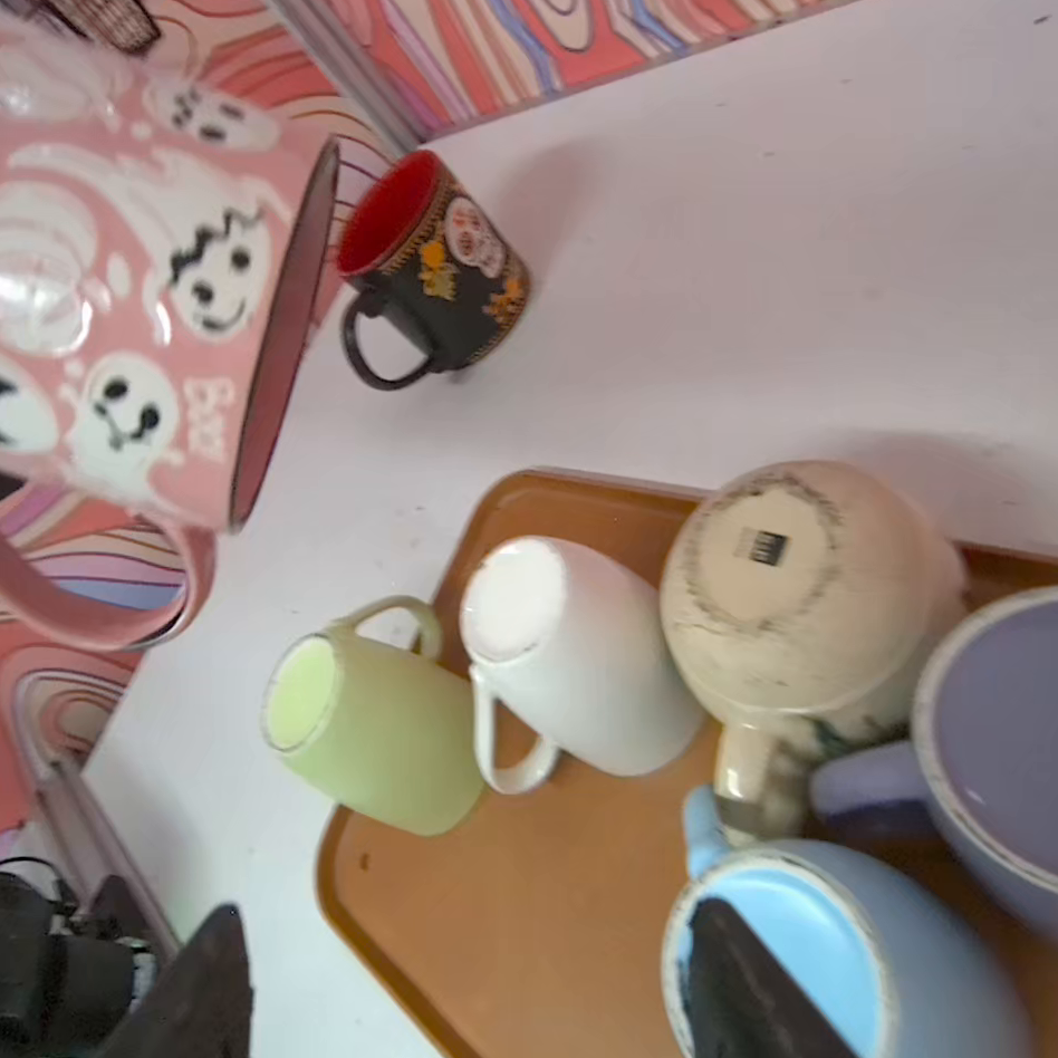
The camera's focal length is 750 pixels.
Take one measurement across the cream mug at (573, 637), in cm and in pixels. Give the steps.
Real size ≈ 9.9 cm
Endpoints: (559, 539), (593, 765)
Size in the image = sqrt((593 - 559)^2 + (765 - 539)^2) = 229 px
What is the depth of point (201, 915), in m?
0.510
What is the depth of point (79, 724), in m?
0.748
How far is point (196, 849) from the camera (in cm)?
54.5
